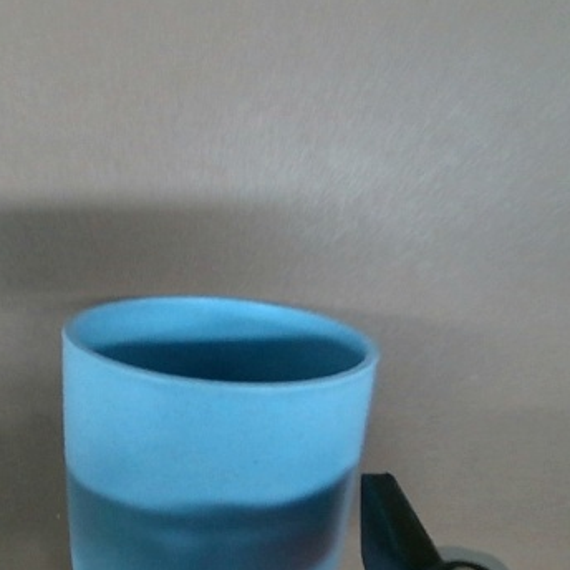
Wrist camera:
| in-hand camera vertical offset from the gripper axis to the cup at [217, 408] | up 3.2 centimeters |
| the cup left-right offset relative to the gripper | right 1.1 centimeters |
